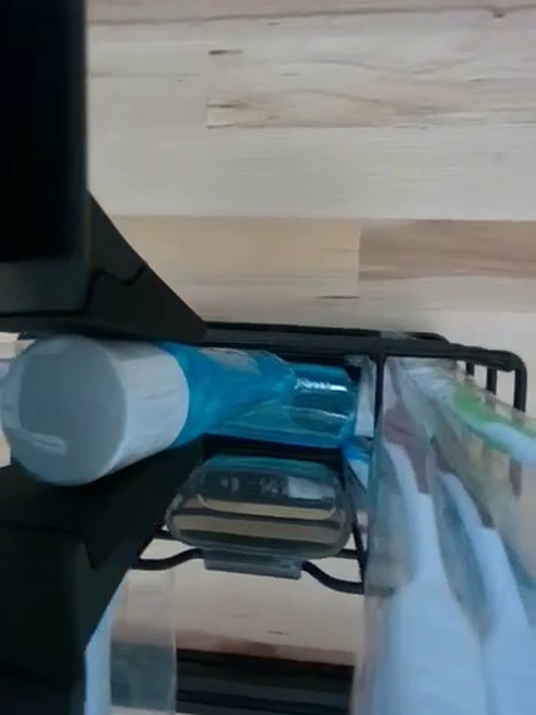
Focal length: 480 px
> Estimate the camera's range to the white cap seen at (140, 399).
About 6.9 centimeters.
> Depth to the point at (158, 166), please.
It's roughly 24.2 centimeters from the lens.
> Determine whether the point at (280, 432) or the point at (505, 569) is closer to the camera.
The closer one is the point at (505, 569).
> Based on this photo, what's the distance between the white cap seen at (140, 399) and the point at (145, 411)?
roughly 0.2 centimeters
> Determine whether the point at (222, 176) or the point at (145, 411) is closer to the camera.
That would be the point at (145, 411).
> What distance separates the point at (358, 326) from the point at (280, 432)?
Close to 7.0 centimeters.
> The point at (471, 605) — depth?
8.5 centimeters or so.
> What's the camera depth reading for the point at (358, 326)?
Around 23.9 centimeters.
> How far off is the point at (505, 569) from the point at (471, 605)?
That's roughly 1.1 centimeters.
